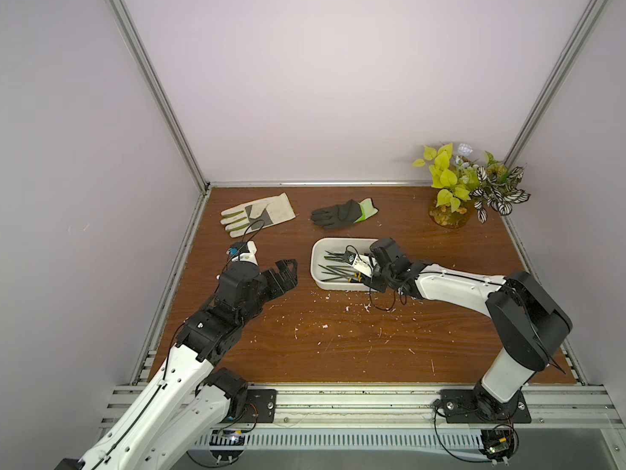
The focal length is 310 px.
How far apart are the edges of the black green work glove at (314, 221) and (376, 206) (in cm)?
24.1
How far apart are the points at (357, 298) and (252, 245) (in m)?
0.398
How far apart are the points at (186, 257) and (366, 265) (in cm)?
63.9
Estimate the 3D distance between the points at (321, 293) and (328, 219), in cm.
28.2
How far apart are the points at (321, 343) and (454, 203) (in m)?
0.555
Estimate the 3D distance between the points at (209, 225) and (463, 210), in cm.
88.7
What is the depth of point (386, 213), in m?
1.138
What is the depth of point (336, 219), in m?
1.119
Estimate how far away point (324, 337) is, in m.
0.866
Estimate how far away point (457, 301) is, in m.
0.585
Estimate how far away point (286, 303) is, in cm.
93.1
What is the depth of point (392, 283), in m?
0.709
